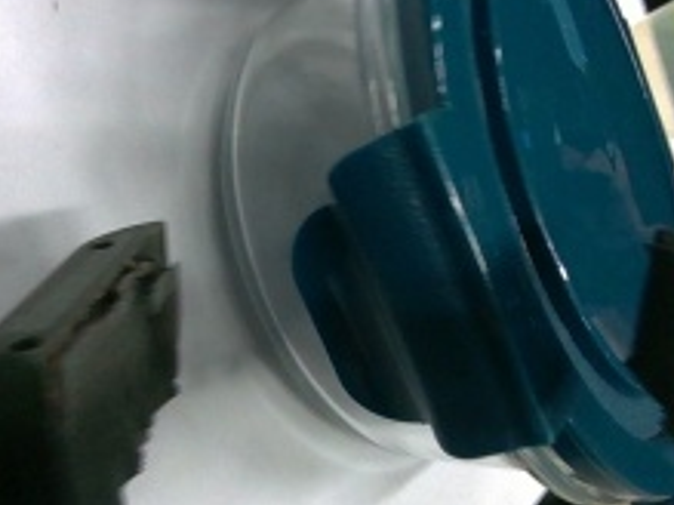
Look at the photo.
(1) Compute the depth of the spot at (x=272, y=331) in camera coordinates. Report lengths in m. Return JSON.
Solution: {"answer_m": 0.152}
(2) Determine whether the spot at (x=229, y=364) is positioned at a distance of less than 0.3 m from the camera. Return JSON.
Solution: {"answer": true}
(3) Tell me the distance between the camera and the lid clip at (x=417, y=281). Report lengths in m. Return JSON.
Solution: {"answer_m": 0.087}
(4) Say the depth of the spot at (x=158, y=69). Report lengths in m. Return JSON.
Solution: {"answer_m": 0.145}
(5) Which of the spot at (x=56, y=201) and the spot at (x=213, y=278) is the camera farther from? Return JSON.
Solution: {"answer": "spot at (x=213, y=278)"}
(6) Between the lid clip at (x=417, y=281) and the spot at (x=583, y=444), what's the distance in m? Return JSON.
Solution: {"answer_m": 0.036}
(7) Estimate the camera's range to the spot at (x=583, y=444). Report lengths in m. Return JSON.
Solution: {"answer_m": 0.096}
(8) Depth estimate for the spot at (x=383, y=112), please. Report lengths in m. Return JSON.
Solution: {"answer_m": 0.094}
